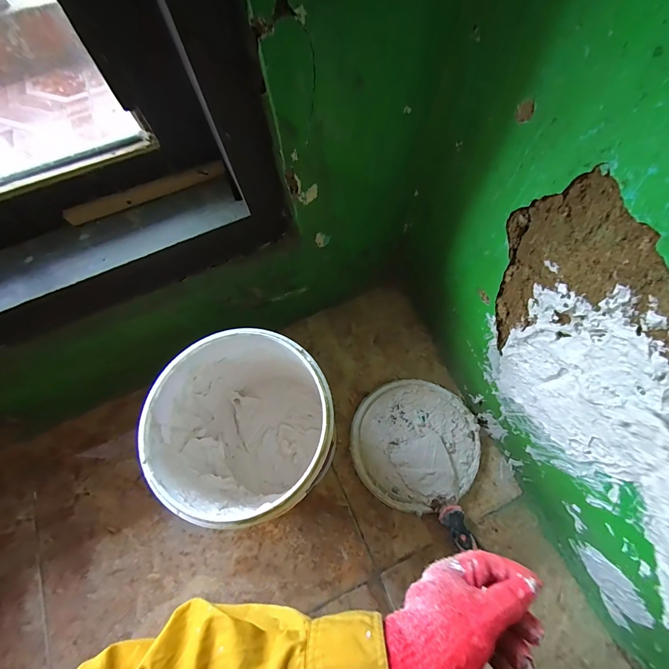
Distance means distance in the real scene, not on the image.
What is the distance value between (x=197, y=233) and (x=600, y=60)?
0.346 metres

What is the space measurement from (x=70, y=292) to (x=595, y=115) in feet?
1.526

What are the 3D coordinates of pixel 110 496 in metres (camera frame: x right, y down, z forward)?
(-0.320, 0.231, 0.488)

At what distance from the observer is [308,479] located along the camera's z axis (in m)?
0.306

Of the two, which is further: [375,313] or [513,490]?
[375,313]

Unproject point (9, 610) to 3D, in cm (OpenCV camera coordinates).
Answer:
(-41.1, 35.0, 43.1)

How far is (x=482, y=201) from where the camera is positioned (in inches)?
13.27

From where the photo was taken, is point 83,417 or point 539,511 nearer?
point 539,511

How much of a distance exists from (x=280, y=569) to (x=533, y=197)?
50.2 centimetres

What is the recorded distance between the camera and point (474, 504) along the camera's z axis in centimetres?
45.9

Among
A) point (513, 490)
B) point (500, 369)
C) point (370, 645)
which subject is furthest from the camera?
point (513, 490)

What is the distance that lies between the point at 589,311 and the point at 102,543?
2.059 ft

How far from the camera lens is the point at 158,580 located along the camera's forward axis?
44.1 cm

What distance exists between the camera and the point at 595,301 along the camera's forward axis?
263 millimetres

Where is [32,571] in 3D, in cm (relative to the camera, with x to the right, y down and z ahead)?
(-39.4, 30.9, 44.4)

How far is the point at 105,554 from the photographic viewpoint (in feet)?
1.495

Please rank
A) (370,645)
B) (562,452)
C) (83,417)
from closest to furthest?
(370,645), (562,452), (83,417)

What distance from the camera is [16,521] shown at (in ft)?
1.559

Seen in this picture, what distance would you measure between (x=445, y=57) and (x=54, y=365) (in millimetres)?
533

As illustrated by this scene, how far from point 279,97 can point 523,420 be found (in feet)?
1.375

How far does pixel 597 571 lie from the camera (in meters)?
0.388

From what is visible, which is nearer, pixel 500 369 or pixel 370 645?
pixel 370 645

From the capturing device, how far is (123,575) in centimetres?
44.4
